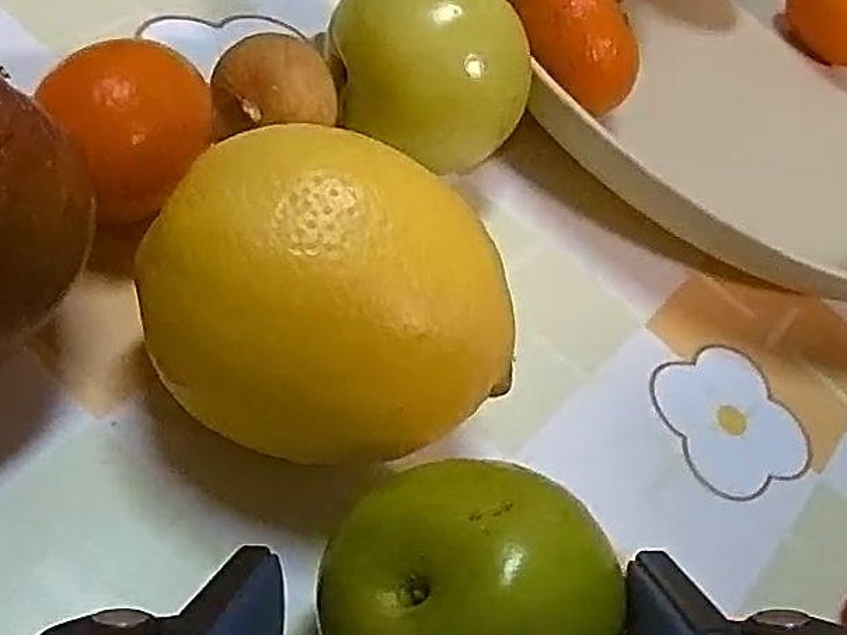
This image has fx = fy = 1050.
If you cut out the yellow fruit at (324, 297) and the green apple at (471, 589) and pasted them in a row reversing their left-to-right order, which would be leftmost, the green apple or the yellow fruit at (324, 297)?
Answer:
The green apple.
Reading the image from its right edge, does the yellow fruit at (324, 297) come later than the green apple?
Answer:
Yes.
